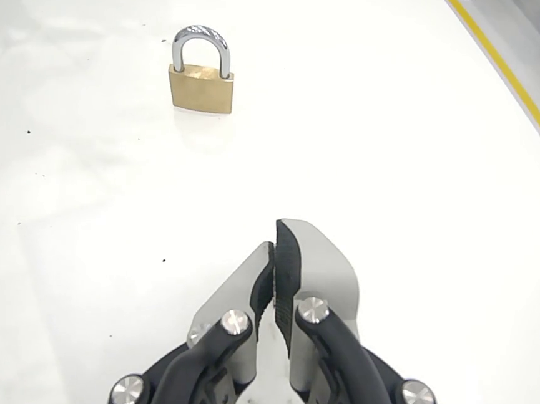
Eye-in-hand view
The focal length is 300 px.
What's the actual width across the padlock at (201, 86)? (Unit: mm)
roughly 42 mm
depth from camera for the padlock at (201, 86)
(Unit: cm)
20.6 cm or so.
